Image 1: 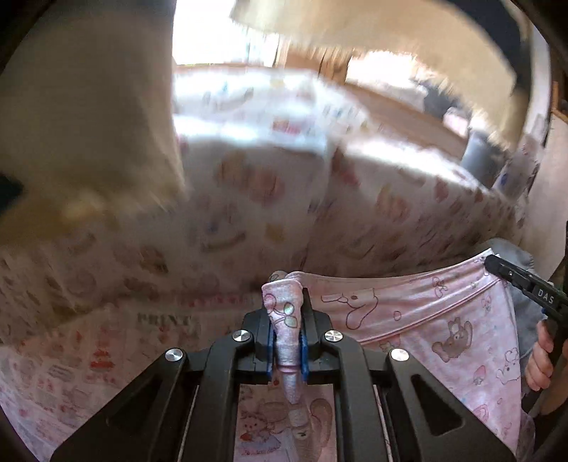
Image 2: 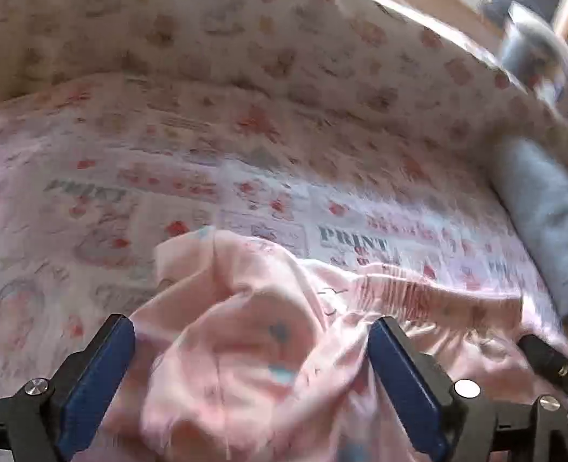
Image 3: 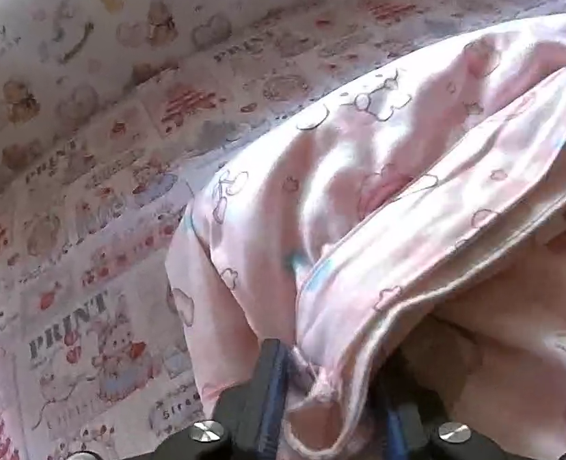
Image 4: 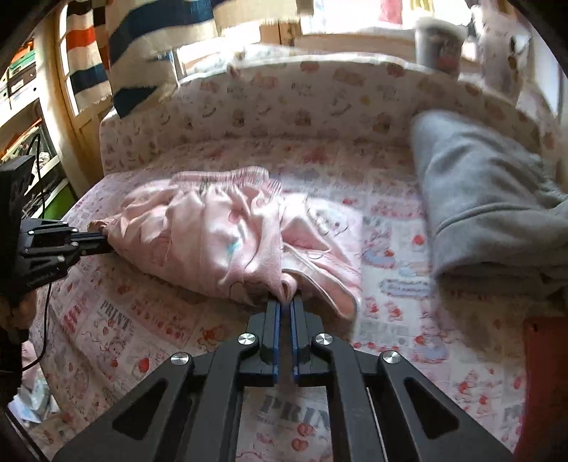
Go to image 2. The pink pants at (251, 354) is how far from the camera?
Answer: 115mm
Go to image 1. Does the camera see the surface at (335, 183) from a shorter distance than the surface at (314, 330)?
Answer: no
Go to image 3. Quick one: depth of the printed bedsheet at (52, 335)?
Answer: 180mm
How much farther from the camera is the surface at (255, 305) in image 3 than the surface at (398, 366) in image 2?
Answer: 37mm
